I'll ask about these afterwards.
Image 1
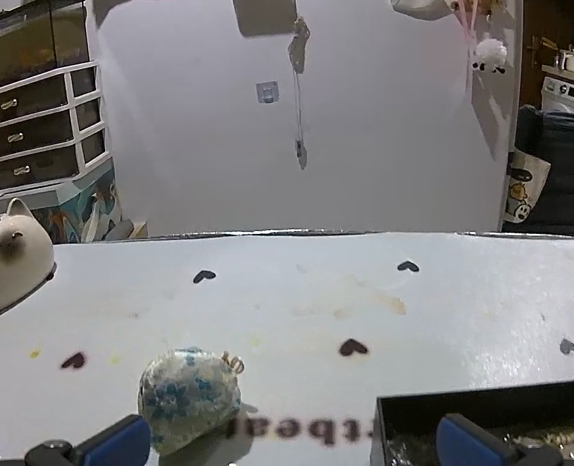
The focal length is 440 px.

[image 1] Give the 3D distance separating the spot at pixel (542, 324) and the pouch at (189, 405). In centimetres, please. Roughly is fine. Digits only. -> 38
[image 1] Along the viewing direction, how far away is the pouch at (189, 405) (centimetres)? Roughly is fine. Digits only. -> 30
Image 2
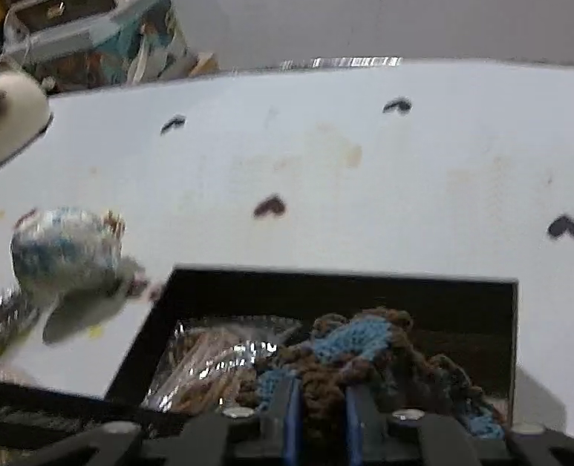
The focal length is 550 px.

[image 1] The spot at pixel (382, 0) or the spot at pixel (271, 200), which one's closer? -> spot at pixel (382, 0)
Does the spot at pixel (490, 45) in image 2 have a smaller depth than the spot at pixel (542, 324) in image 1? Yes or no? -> No
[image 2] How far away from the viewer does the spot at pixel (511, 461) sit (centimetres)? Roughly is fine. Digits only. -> 8
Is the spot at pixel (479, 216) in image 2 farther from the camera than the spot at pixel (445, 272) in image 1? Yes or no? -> No
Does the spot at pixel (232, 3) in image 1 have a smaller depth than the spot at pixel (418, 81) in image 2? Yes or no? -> No
